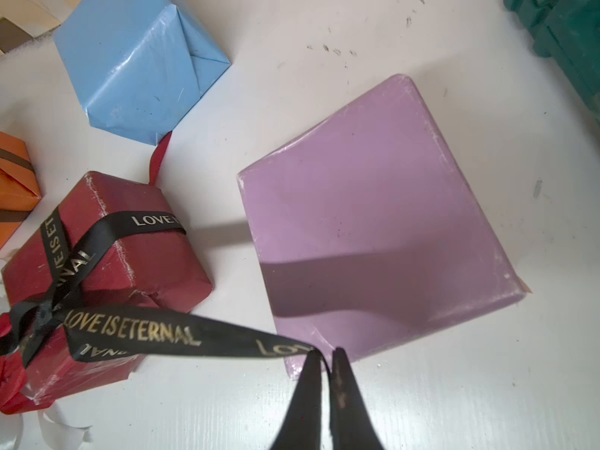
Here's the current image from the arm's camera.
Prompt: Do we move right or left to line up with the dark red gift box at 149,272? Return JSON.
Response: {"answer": "left"}

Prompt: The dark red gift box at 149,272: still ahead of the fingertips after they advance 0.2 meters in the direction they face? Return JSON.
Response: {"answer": false}

